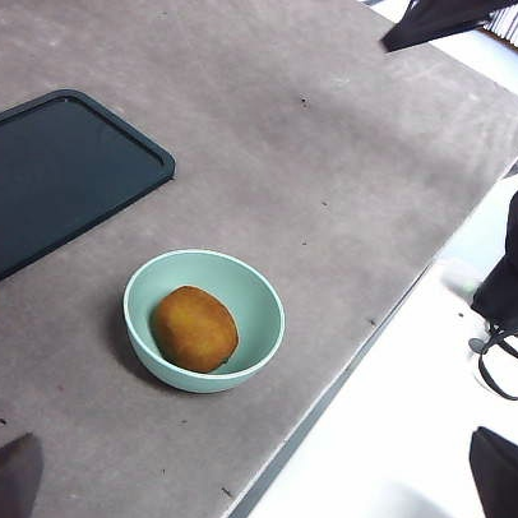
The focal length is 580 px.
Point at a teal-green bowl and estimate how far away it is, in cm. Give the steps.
Pixel: (221, 274)
Edge pixels: (126, 320), (283, 320)
Span in pixels = 283 - 126 = 157 px
Actual span ≈ 12.0 cm
Depth = focal length · actual span / span in pixels = 580 · 12.0 / 157 = 44.3 cm
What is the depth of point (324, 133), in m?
0.729
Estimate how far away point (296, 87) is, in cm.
78.1
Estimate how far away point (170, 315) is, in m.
0.443
